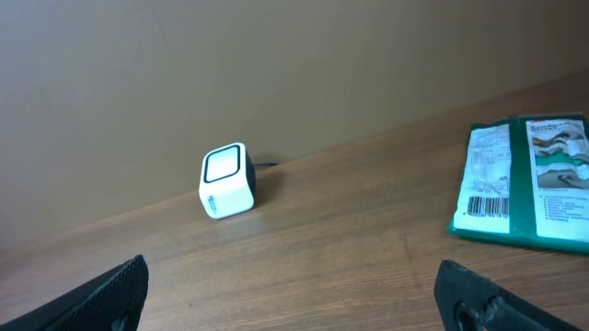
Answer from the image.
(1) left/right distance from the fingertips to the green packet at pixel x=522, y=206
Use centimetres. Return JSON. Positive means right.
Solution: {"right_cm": 23.3}
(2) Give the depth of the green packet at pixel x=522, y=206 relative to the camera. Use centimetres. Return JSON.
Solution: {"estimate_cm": 30.1}
